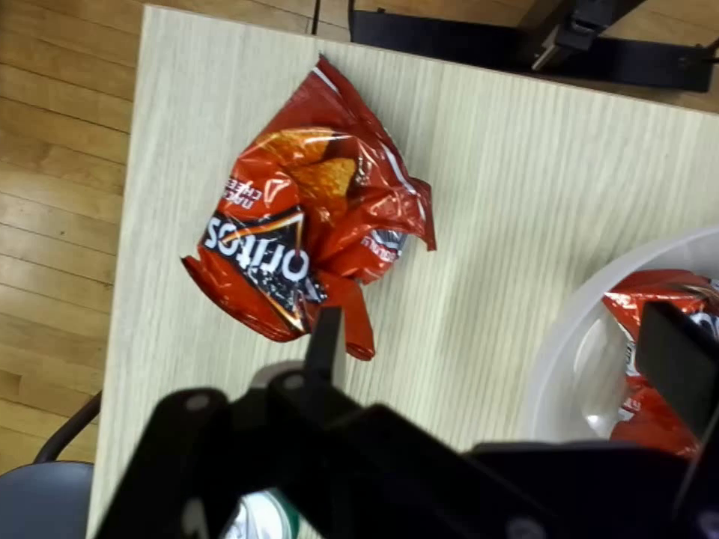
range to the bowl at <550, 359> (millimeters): 248
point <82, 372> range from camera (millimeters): 1251
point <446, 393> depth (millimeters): 338
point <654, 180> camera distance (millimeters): 307
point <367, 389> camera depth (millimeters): 340
